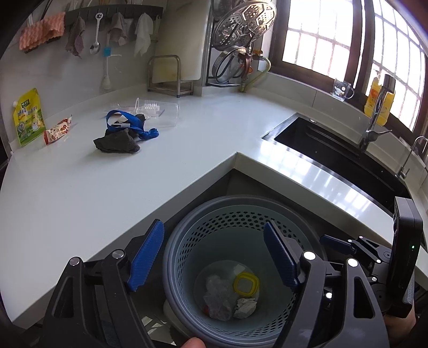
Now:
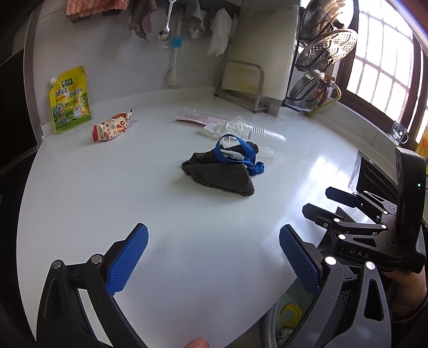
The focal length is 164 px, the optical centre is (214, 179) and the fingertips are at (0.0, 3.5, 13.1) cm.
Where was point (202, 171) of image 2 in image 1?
[101, 141]
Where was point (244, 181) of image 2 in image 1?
[126, 140]
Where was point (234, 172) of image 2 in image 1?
[119, 136]
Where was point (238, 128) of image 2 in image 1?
[145, 109]
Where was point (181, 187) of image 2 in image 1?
[91, 157]
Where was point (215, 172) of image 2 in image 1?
[108, 139]
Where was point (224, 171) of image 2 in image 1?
[114, 137]
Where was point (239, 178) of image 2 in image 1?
[122, 140]
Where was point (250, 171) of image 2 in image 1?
[140, 136]
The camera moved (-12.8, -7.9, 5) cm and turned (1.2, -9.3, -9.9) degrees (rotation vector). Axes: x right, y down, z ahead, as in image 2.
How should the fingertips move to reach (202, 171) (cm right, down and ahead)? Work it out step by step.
Same point in image 1: (101, 141)
Lens distortion: too large to triangulate
Depth ~ 21.0 cm
Right of the camera = (x - centre x) * depth / focal length = (202 - 214) * 21.0 / 164 = -1.5 cm
Down from the camera = (y - centre y) * depth / focal length = (171 - 179) * 21.0 / 164 = -1.0 cm
From the fingertips = (right, down, depth) - fingertips = (-1.5, -1.0, 21.0) - (0.0, 3.5, 13.1) = (-1.5, -4.5, 7.9) cm
Between the fingers? no
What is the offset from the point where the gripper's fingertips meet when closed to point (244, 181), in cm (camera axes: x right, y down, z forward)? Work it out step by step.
Same point in image 1: (126, 140)
Lens distortion: too large to triangulate
Depth ~ 20.7 cm
Right of the camera = (x - centre x) * depth / focal length = (244 - 214) * 20.7 / 164 = 3.8 cm
Down from the camera = (y - centre y) * depth / focal length = (181 - 179) * 20.7 / 164 = 0.3 cm
From the fingertips = (right, down, depth) - fingertips = (3.8, 0.3, 20.7) - (0.0, 3.5, 13.1) = (3.8, -3.2, 7.6) cm
Between the fingers? no
